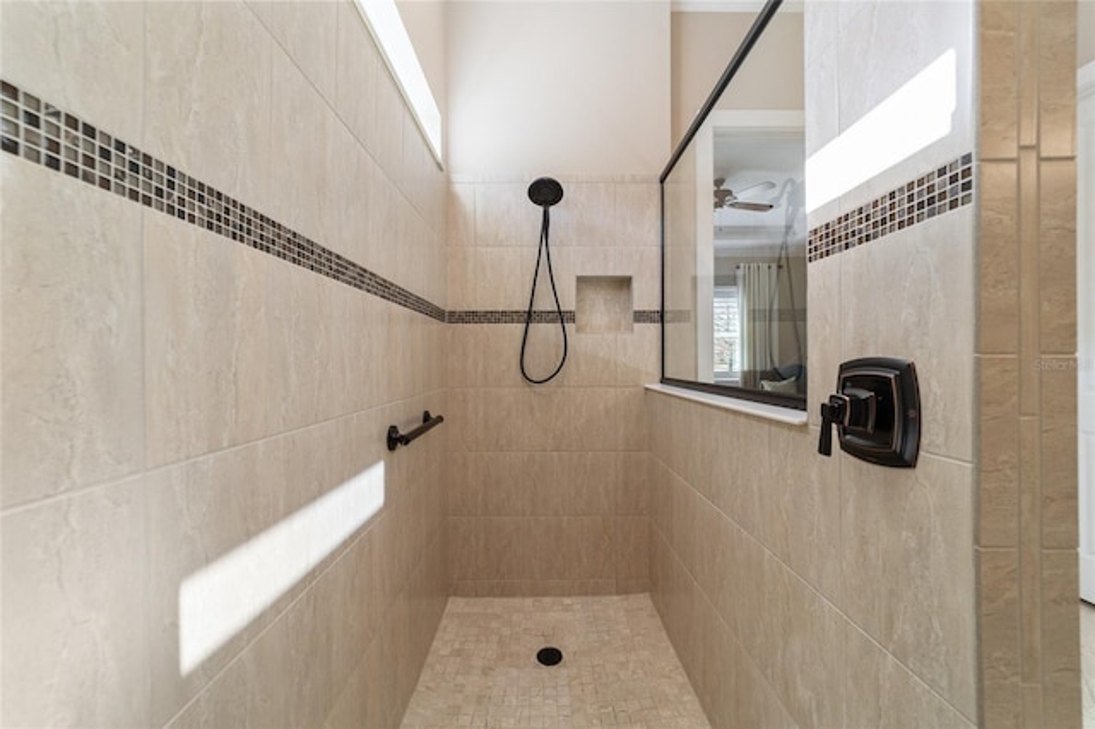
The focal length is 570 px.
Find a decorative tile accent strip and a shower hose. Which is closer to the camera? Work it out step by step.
Decorative tile accent strip: at (897, 209), depth ≈ 104.0 cm
Shower hose: at (555, 295), depth ≈ 278.9 cm
Depths: 104.0 < 278.9
Closer to the camera: decorative tile accent strip
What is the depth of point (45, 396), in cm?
70.5
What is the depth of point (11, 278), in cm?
67.5
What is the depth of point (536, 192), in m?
2.723
